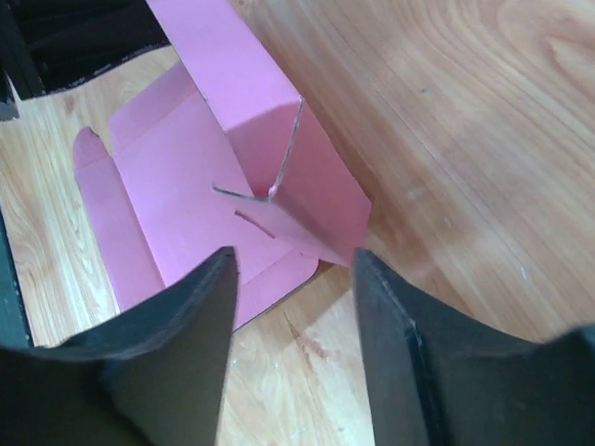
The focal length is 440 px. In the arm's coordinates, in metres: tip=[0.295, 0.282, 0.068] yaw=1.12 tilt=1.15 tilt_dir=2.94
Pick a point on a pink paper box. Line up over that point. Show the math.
Pink paper box: at (224, 174)
Going straight down, the gripper lands at: (327, 266)
Error right in the picture: about -0.067 m
Error up in the picture: about 0.053 m
Picture right, in the arm's axes = (cos(yaw), sin(yaw)) = (cos(1.12), sin(1.12)) = (0.436, 0.900)
Picture up, in the arm's axes = (-sin(yaw), cos(yaw)) = (-0.900, 0.436)
Move = error right * picture right + error up * picture up = -0.067 * (0.436, 0.900) + 0.053 * (-0.900, 0.436) = (-0.077, -0.037) m
Target = tip + move = (0.295, 0.282) + (-0.077, -0.037) = (0.218, 0.245) m
Length of the move = sqrt((-0.077)^2 + (-0.037)^2) = 0.085 m
Already lined up (within 0.02 m)? 0.085 >= 0.02, so no
